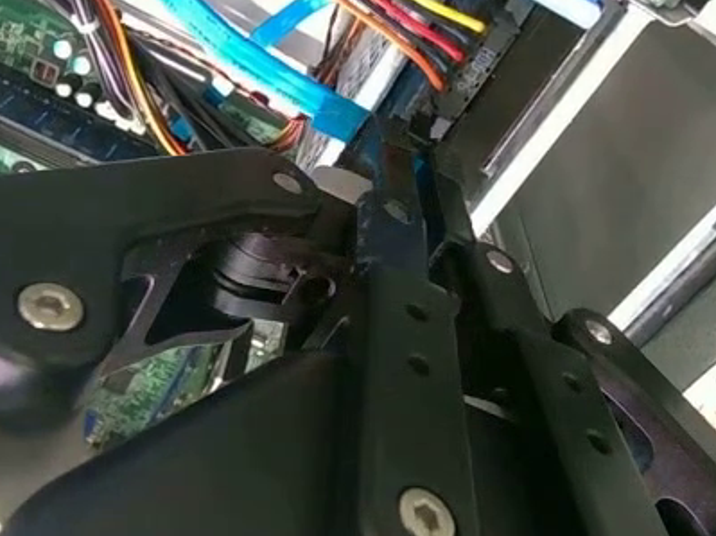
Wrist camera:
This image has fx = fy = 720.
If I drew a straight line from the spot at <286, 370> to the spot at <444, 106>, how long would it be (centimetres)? ~9.2 cm.
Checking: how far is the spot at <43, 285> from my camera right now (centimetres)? ~7.1 cm.
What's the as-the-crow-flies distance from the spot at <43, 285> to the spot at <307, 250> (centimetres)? ~4.6 cm.
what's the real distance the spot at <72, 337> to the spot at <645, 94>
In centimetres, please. ~22.9 cm.
